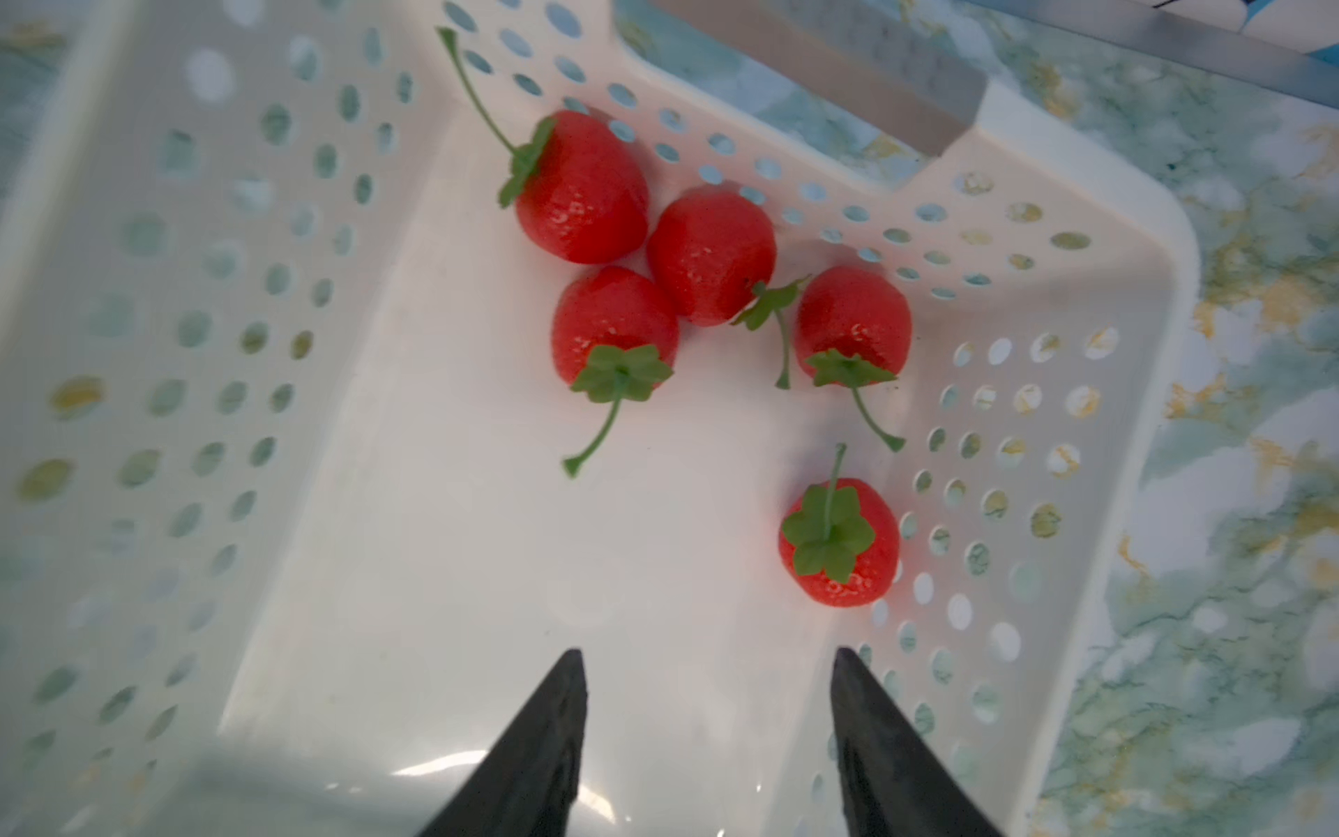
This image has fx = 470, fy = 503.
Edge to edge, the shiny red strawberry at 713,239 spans 0.04 m.
